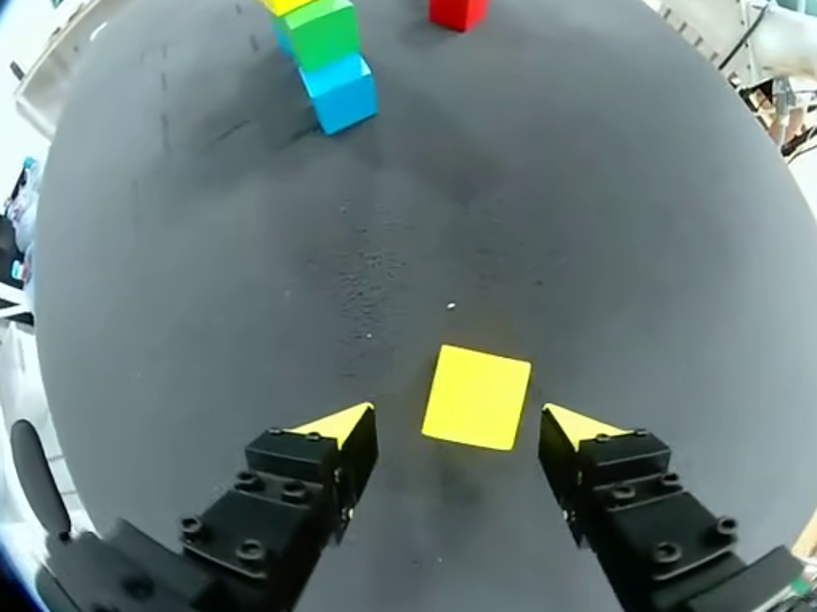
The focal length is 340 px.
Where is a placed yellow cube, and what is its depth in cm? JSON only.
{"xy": [479, 387], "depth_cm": 10.5}
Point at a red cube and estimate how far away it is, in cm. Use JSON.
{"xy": [458, 2], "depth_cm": 16.1}
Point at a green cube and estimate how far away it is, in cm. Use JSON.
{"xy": [321, 29], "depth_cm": 11.0}
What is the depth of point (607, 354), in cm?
14.1
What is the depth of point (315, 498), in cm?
6.1
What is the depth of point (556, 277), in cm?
14.7
